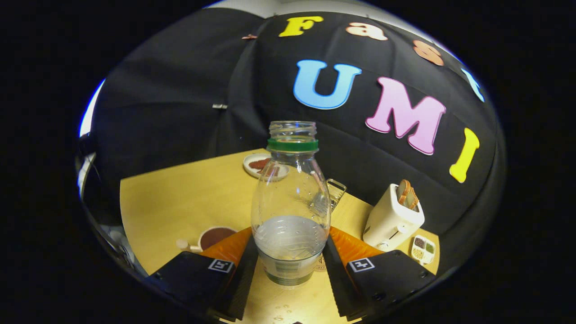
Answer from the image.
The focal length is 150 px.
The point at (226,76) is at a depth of 73.0 cm.
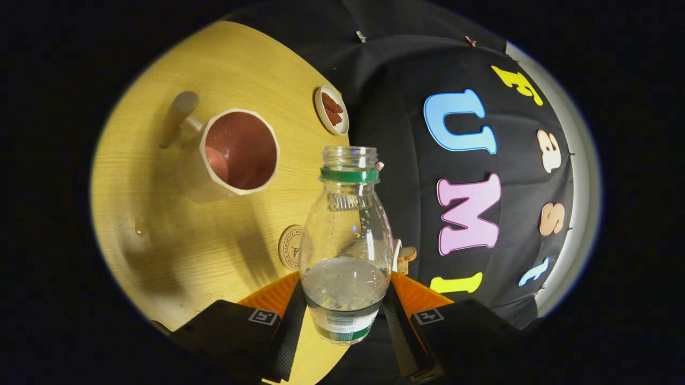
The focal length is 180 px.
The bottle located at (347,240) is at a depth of 9.2 cm.
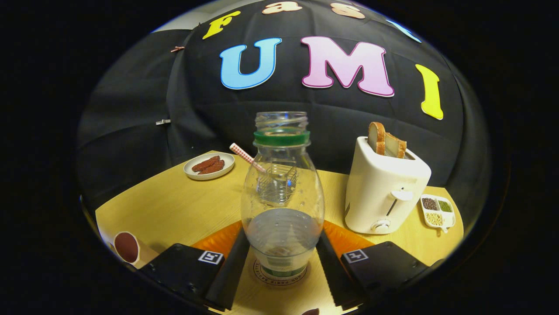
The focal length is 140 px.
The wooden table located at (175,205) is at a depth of 26.9 cm.
